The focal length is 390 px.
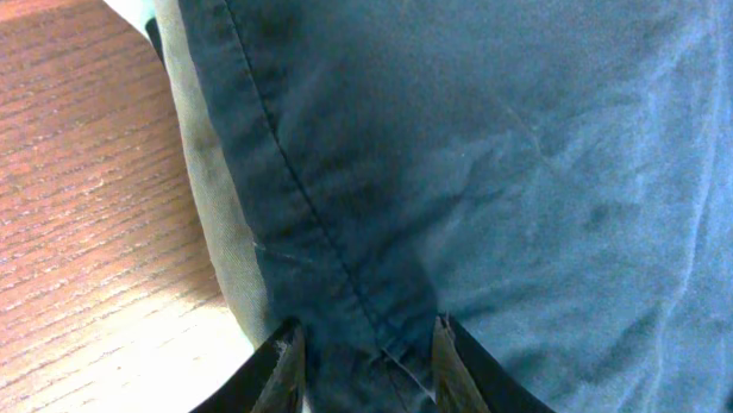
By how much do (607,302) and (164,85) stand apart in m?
0.159

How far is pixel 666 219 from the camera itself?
0.125 meters

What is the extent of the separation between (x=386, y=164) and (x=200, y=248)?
75 mm

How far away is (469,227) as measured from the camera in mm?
105

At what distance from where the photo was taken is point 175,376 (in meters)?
0.131

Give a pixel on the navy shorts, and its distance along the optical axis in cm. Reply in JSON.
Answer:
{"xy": [524, 174], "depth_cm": 11.2}

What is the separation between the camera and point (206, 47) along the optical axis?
0.314ft

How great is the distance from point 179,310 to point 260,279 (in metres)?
0.059

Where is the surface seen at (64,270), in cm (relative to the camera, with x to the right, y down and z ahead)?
(-9.7, 2.1, 12.2)

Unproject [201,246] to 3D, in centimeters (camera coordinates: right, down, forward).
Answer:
(-5.7, 1.4, 13.4)

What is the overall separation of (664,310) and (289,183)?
0.409ft

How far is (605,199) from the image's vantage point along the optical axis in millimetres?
119

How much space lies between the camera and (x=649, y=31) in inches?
4.90

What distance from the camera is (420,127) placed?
105mm

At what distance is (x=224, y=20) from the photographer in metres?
0.096

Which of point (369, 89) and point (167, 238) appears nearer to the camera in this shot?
point (369, 89)

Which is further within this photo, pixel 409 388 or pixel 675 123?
pixel 675 123
